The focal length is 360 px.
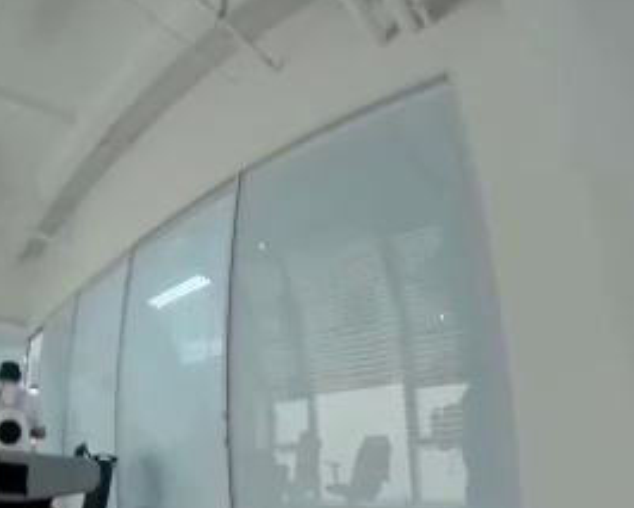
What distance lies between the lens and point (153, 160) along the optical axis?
2.740 meters

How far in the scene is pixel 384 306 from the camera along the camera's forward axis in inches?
42.74

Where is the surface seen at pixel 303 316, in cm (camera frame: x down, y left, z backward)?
(21.4, 5.0, -127.2)

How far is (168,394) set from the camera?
1.648 m

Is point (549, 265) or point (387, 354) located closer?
point (549, 265)

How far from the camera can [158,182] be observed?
252.7 cm

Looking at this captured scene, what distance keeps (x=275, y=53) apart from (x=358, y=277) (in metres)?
1.715

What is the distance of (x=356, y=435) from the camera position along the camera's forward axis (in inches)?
38.36

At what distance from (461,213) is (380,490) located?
871 mm

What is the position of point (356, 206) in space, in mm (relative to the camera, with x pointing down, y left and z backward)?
(-172, -136, -1316)

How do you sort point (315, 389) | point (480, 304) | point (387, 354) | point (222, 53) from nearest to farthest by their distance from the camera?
point (480, 304) → point (387, 354) → point (315, 389) → point (222, 53)

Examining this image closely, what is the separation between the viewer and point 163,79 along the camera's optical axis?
2.799 meters

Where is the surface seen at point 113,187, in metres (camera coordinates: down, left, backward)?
(-0.643, 1.778, -3.188)

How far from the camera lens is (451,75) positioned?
1309 mm

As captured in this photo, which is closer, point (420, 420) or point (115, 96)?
point (420, 420)

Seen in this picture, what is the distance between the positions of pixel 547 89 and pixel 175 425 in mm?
2005

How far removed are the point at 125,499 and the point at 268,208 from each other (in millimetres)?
1760

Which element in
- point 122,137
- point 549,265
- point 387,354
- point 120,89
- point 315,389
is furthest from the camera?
point 122,137

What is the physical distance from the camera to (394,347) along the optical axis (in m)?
1.013

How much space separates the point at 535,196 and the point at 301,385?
0.947 m

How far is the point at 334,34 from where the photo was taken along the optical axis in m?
1.929

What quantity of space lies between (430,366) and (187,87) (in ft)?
9.275

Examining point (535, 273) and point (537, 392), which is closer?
point (537, 392)
